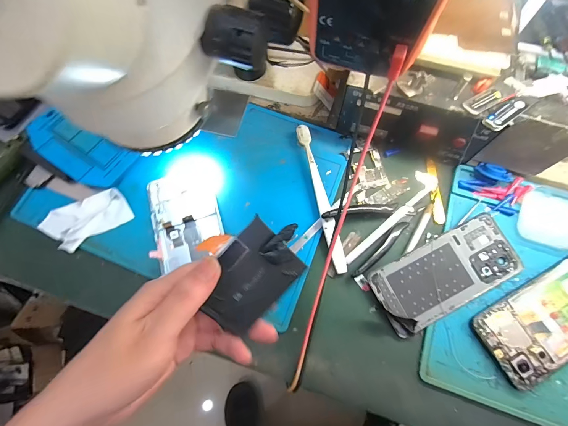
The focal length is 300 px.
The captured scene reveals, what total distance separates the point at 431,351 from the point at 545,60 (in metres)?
0.42

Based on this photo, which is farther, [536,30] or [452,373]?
[536,30]

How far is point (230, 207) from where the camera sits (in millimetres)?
351

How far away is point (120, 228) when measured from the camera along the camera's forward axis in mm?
345

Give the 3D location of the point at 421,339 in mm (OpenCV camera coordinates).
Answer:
(140, 128, 300)

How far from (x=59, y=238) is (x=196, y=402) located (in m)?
1.03

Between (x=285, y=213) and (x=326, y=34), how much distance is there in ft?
0.62

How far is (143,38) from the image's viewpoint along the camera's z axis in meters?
0.13

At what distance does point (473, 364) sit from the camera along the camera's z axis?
0.29 meters

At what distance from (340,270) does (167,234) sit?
197 mm

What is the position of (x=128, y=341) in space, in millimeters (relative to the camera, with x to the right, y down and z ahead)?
(-94, 78, 179)

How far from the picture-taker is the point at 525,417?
0.27 m

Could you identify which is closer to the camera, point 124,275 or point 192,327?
point 192,327

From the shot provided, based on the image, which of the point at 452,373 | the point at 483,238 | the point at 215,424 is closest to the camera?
the point at 452,373

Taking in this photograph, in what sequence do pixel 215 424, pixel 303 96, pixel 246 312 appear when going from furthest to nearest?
pixel 215 424 > pixel 303 96 > pixel 246 312

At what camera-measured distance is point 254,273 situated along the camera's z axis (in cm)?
22.5

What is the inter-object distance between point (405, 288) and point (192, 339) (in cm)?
21.7

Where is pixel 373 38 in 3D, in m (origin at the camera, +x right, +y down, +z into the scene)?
(0.065, -0.126, 0.214)

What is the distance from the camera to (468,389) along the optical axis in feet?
0.93

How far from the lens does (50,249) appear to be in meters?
0.33

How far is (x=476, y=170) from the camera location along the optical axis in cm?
35.1

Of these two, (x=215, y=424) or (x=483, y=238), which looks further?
(x=215, y=424)

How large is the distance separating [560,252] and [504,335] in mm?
117
